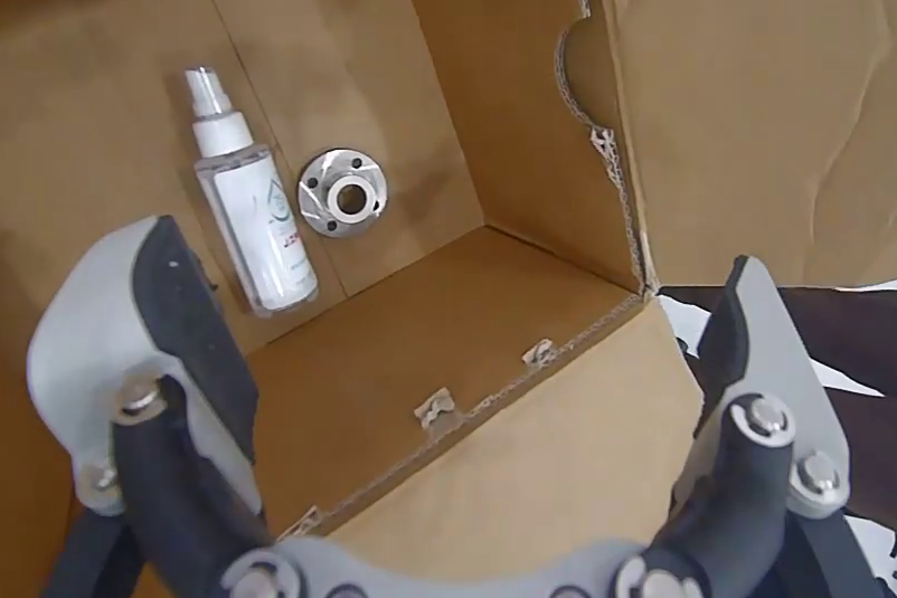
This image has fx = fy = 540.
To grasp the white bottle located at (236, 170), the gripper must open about 3.4 centimetres.
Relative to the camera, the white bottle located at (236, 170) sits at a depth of 24.3 centimetres.
